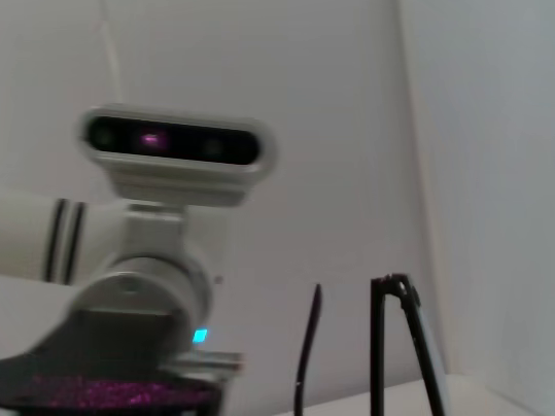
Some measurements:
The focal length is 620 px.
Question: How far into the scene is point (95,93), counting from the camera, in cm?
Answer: 70.9 cm

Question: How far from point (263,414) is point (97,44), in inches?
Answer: 19.1 in

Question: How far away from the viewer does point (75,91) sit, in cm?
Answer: 70.4 cm

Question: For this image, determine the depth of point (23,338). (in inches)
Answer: 28.2 in

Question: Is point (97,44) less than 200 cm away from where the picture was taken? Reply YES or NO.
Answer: YES

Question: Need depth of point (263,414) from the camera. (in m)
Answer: 0.791 m

